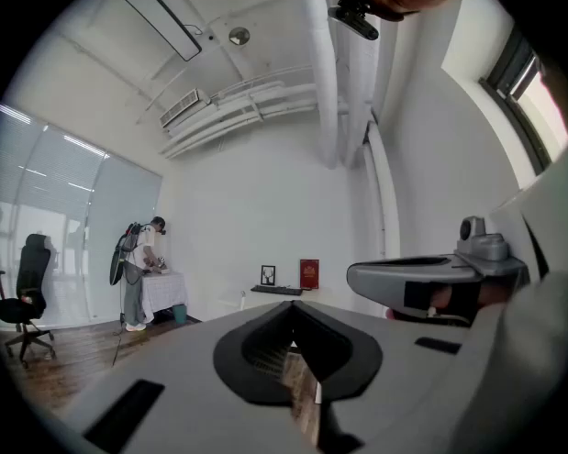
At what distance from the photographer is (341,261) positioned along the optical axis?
1178 millimetres

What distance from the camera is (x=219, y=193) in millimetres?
1765

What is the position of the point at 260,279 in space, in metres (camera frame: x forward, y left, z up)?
(1.386, 0.252, -0.548)

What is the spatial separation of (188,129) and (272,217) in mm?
1774

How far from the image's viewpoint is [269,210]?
148.3 cm

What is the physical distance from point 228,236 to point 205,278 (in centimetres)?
67.0

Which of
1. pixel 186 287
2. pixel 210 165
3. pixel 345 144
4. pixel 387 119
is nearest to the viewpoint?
pixel 387 119

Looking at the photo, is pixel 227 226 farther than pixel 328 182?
Yes

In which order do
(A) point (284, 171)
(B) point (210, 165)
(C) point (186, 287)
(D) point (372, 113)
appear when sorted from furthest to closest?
(B) point (210, 165)
(C) point (186, 287)
(A) point (284, 171)
(D) point (372, 113)

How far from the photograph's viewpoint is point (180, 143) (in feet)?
5.74

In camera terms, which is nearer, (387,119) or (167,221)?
(387,119)

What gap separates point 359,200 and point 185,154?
3.21 metres

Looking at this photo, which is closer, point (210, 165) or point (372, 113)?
point (372, 113)

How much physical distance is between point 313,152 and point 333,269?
4.158 feet

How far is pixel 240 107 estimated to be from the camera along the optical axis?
1.31 meters

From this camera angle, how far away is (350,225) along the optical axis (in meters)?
1.21

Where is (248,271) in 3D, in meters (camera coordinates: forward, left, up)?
(1.445, 0.392, -0.479)

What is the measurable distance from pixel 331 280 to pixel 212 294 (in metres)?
1.45

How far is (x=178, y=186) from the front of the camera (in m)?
2.17

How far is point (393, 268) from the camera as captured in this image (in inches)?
3.19

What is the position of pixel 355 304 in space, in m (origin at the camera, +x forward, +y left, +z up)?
(1.065, -0.645, -0.700)

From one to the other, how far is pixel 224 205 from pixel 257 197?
484 millimetres

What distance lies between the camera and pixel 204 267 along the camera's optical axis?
165.0 centimetres
